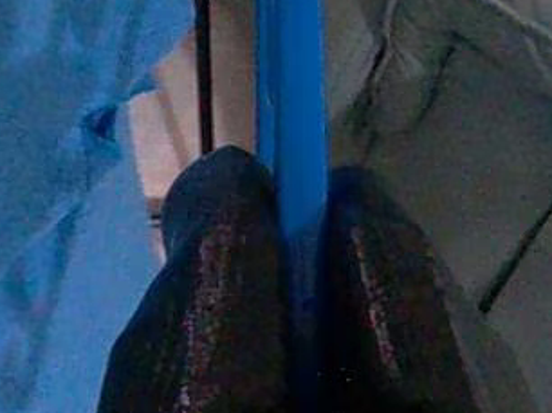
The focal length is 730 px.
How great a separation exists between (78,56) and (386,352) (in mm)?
183

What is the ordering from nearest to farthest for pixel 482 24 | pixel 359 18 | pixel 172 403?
pixel 172 403 < pixel 482 24 < pixel 359 18

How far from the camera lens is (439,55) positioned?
1.650ft

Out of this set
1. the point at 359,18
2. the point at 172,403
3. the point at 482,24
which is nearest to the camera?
the point at 172,403

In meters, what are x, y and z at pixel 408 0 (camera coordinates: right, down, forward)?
(0.092, -0.145, 0.509)

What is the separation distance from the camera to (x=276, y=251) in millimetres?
74

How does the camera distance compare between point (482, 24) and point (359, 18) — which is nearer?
point (482, 24)

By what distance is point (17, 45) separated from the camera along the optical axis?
7.58 inches

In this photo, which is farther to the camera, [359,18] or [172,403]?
[359,18]

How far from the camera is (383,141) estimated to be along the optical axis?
61.0 cm

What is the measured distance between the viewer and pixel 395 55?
1.783ft

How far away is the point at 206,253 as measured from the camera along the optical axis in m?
0.072

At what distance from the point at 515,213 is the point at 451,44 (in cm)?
11.9

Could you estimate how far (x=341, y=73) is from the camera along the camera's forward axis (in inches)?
23.60

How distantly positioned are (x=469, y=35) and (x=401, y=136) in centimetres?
13.5

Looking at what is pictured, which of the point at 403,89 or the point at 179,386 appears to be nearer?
the point at 179,386

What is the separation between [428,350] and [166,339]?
0.023 meters

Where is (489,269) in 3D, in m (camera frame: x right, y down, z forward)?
(0.149, 0.043, 0.517)

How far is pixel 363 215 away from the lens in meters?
0.080

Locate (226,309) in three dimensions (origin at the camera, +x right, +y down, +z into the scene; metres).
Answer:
(-0.005, 0.009, 0.066)

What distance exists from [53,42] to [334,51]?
41.1 cm

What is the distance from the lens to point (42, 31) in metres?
0.203

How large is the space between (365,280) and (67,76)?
0.170 m
